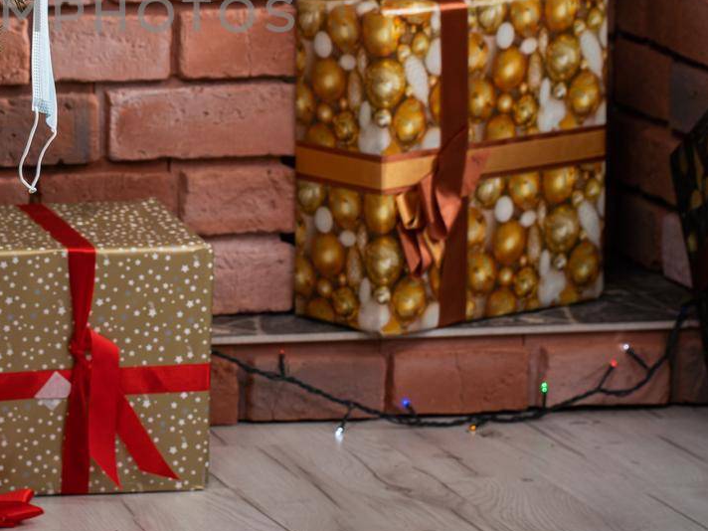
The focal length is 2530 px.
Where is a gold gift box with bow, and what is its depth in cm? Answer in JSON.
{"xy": [450, 150], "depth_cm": 241.9}
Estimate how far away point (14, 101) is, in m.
2.416
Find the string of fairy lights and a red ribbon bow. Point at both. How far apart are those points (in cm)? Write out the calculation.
String of fairy lights: pixel (479, 420), depth ≈ 245.8 cm
Red ribbon bow: pixel (95, 380), depth ≈ 223.3 cm
Offset across the image ≈ 38.3 cm
Depth offset = 245.8 - 223.3 = 22.5 cm
Straight-line distance = √(offset across the image² + depth offset²) = √(38.3² + 22.5²) = 44.4 cm
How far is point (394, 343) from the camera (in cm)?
245.7
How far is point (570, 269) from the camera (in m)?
2.521
